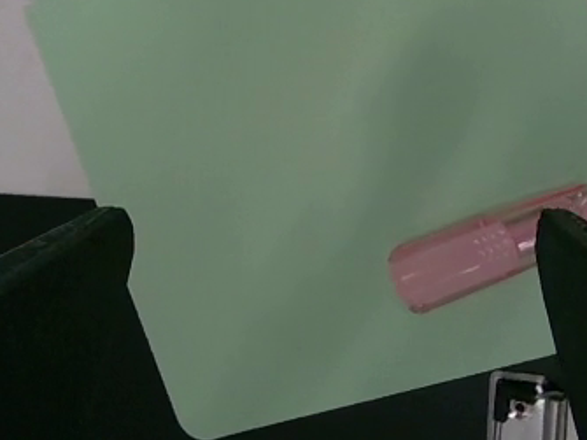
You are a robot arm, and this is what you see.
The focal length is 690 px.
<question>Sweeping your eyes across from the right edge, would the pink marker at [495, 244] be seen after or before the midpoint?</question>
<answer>Before</answer>
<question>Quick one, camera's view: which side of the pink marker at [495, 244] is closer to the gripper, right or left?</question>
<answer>Left</answer>
